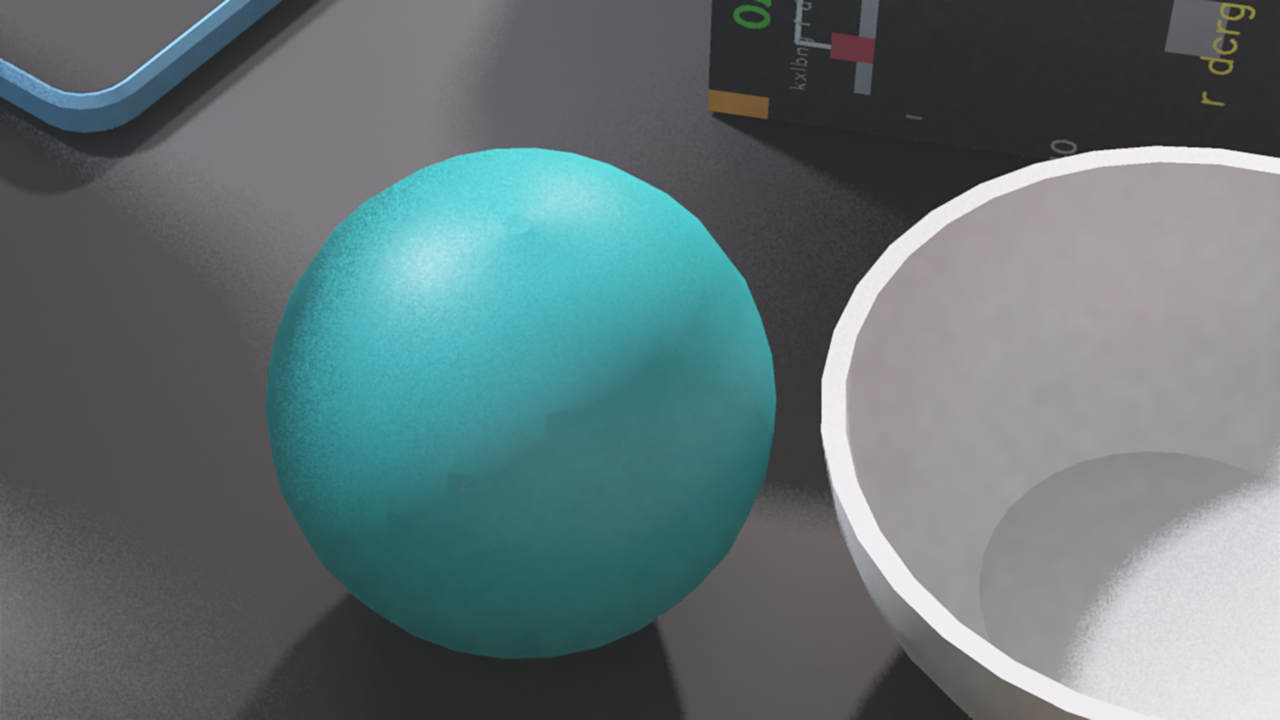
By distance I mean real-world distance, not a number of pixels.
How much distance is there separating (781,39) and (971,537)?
93 mm

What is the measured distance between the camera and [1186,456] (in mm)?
421

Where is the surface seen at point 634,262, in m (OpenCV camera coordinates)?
(-0.001, -0.012, 0.364)

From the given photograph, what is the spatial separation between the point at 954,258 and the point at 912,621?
65 mm

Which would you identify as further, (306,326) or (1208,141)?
(1208,141)

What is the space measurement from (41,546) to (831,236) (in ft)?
0.42

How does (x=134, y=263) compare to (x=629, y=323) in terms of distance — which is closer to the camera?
(x=629, y=323)

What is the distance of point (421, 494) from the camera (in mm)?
359

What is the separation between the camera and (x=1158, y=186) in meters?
0.41

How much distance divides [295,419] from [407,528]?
0.02 metres

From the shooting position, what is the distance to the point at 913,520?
0.40 m

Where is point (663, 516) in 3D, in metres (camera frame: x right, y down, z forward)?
(0.003, 0.019, 0.364)

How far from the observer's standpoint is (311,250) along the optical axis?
1.486 ft

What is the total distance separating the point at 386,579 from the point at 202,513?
0.06m

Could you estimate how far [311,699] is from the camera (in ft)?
1.30

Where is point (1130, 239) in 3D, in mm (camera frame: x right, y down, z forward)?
(69, -17, 415)

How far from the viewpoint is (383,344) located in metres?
0.36

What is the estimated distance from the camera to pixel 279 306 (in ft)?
1.46

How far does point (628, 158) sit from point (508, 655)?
112 millimetres

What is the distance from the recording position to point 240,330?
0.44 metres

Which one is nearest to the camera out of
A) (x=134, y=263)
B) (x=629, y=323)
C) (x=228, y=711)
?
(x=629, y=323)

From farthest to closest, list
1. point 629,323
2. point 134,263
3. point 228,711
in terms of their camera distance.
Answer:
point 134,263
point 228,711
point 629,323

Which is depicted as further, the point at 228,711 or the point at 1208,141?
the point at 1208,141
